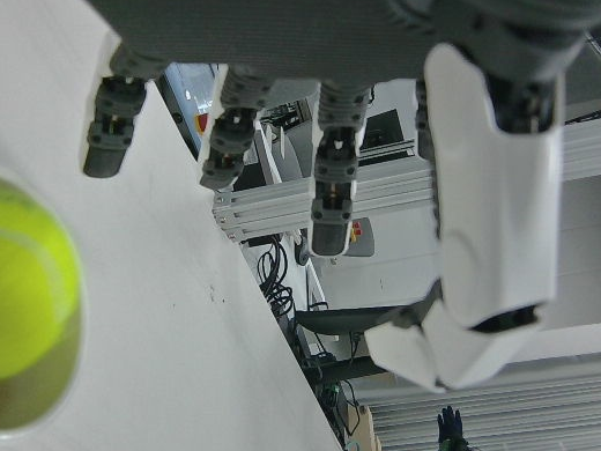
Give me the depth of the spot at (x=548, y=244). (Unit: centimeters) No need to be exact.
8 cm

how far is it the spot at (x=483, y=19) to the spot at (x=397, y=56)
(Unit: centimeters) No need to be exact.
2 cm

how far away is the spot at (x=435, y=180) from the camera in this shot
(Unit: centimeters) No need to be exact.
9 cm

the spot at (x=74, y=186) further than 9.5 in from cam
yep

